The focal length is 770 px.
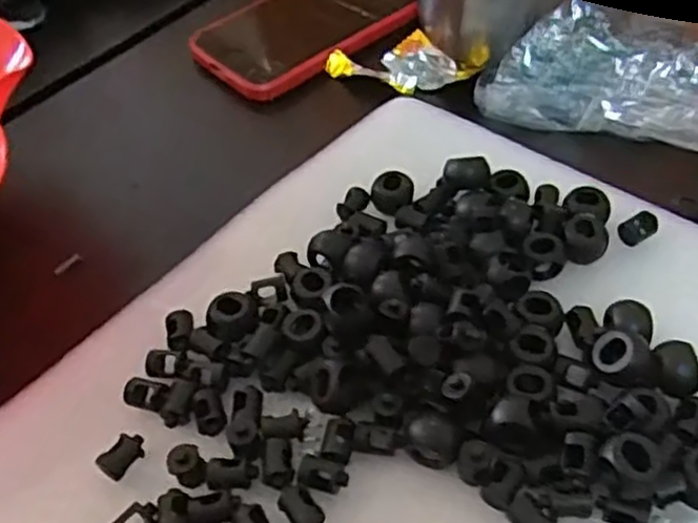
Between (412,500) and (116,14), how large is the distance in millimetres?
393

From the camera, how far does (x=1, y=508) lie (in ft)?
0.814

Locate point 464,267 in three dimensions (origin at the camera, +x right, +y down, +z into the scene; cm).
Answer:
(4.1, 0.2, 27.3)

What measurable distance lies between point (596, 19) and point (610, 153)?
0.209 feet

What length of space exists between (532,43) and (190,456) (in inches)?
9.00

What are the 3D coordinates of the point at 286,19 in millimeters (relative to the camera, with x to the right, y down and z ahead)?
(-47, -185, 594)

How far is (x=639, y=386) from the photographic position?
0.767 feet

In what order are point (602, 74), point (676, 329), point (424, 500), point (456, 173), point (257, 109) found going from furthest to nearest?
1. point (257, 109)
2. point (602, 74)
3. point (456, 173)
4. point (676, 329)
5. point (424, 500)

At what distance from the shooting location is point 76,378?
27.7cm

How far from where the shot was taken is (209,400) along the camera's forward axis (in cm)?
25.6

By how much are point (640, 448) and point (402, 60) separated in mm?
237

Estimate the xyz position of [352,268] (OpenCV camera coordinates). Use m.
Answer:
(0.001, 0.002, 0.277)

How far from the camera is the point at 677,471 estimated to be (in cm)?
21.7

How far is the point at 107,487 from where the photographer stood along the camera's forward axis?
0.809ft

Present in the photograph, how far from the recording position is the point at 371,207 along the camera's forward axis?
0.314 m

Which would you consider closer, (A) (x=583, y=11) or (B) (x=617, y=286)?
(B) (x=617, y=286)

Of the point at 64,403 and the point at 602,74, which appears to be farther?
the point at 602,74

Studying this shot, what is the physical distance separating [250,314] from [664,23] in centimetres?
19.7

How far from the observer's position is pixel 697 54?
0.291m

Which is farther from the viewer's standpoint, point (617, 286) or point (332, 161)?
point (332, 161)

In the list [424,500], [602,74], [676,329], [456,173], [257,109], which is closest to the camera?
[424,500]

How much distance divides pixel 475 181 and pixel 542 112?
0.074 m

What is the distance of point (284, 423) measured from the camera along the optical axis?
0.247 m
